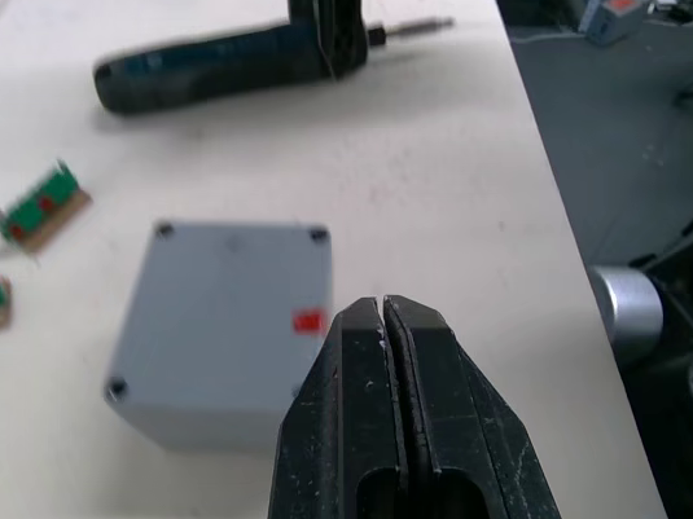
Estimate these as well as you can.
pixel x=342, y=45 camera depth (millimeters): 318
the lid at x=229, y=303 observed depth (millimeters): 179
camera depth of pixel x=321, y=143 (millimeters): 313
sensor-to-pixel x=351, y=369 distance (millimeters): 68
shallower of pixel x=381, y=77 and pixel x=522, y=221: pixel x=522, y=221
